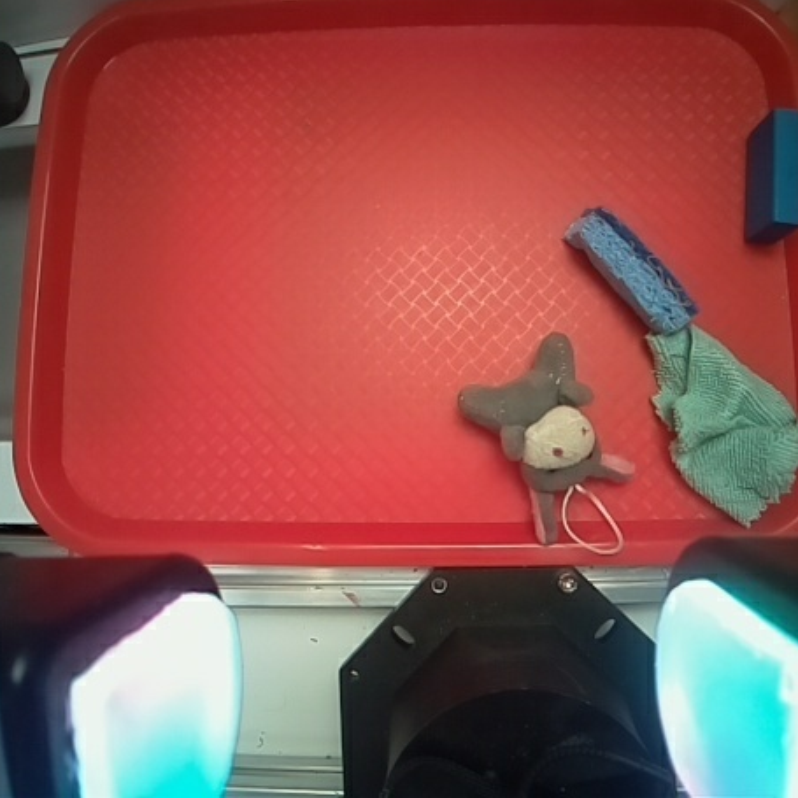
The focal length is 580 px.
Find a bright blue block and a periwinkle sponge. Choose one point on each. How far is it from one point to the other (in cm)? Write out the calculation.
Bright blue block: at (776, 174), depth ≈ 28.3 cm
Periwinkle sponge: at (632, 270), depth ≈ 28.1 cm
Difference in the image plane ≈ 9.2 cm
Depth difference = 28.3 − 28.1 = 0.2 cm
Straight-line distance = √(difference in the image plane² + depth difference²) = √(9.2² + 0.2²) = 9.2 cm
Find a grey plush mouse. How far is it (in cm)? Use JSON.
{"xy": [548, 420], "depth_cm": 27.1}
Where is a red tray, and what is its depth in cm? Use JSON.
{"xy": [330, 220], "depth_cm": 31.4}
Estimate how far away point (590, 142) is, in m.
0.313
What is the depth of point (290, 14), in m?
0.318
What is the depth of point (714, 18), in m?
0.309
